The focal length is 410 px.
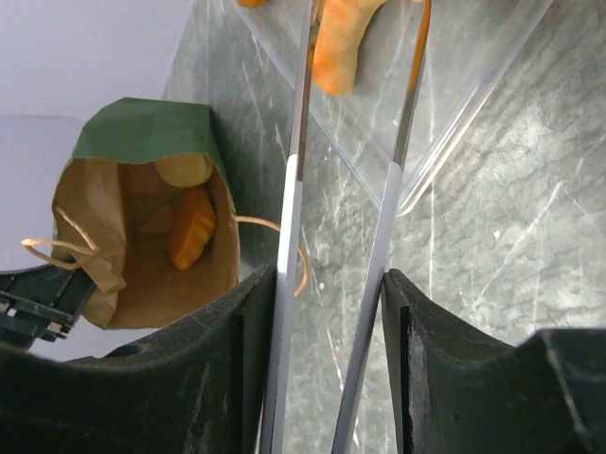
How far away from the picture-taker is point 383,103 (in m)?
0.293

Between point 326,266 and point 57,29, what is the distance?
1.755 feet

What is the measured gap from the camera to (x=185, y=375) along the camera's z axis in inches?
2.60

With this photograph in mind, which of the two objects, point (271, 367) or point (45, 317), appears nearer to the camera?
point (271, 367)

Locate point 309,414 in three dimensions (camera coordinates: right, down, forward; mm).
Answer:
(8, 206, 452)

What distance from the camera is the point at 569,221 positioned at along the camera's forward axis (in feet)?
0.616

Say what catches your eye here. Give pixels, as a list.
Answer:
- round bun (182, 170)
- tweezers (290, 218)

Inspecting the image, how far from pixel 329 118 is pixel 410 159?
10.3 centimetres

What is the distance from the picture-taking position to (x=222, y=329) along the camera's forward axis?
8.9cm

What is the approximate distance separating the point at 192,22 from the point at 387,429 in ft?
1.978

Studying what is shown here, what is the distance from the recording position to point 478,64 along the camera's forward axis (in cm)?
22.1

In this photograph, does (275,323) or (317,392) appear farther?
(317,392)

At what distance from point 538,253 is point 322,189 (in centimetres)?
20.7

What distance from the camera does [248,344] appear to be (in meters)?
0.105

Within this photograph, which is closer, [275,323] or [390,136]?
[275,323]

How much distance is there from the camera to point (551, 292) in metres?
0.200

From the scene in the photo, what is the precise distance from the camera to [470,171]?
0.235 metres

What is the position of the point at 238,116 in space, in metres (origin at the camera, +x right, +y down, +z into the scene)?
(-0.079, -0.137, 0.520)
